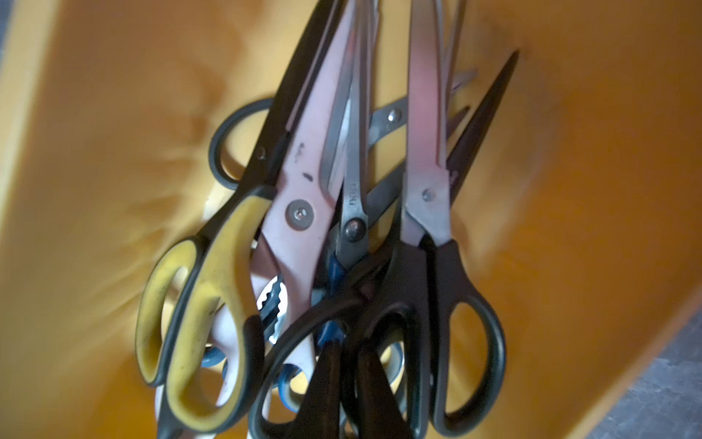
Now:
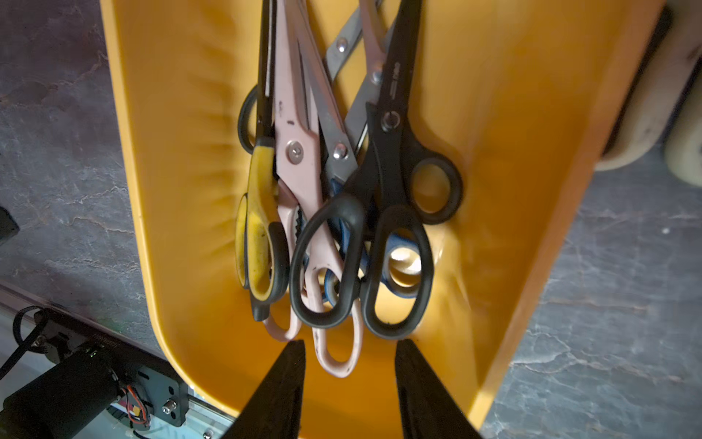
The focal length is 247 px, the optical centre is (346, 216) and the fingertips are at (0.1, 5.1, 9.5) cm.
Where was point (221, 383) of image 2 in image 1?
out of view
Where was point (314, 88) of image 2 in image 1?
[350, 145]
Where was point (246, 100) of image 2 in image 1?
[240, 111]
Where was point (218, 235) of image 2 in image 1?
[120, 290]
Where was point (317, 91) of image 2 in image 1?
[353, 151]
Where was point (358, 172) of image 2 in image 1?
[377, 271]
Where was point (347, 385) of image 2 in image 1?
out of view
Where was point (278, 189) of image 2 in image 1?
[253, 248]
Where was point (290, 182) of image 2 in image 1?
[279, 247]
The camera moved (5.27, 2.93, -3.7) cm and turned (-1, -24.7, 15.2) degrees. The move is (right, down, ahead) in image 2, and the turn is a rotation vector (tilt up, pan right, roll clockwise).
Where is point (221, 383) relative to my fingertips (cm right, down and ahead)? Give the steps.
Same point in image 1: out of view, so can't triangulate
Depth: about 14.2 cm
Right of the camera: about -7.3 cm
Down from the camera: about 9.0 cm
From the fingertips = (right, down, depth) - fingertips = (-7.3, 9.0, 14.2) - (0.1, 5.1, 9.5) = (-7.4, 3.9, 4.7) cm
Between the fingers? no
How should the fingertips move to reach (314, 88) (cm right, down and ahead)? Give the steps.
Same point in image 1: (350, 145)
Lens distortion: small
Corrected for the turn = (350, 145) rotated by (1, 24.7, -15.2) degrees = (441, 120)
Parallax in x = 441 - 314 = 127 px
Pixels from centre = 441 - 346 = 95 px
Depth = (focal length * move right - pixels from centre * move ahead) / parallax = (247 * 5.27 - 95 * (-3.7)) / 127 = (1301.69 - (-351.5)) / 127 = 1653.19 / 127 = 13.0 cm
Right of the camera: about -1.7 cm
Down from the camera: about -6.3 cm
From the fingertips = (right, down, depth) - fingertips = (-1.7, -6.3, 13.0) - (0.1, 5.1, 9.5) = (-1.8, -11.4, 3.5) cm
Between the fingers? no
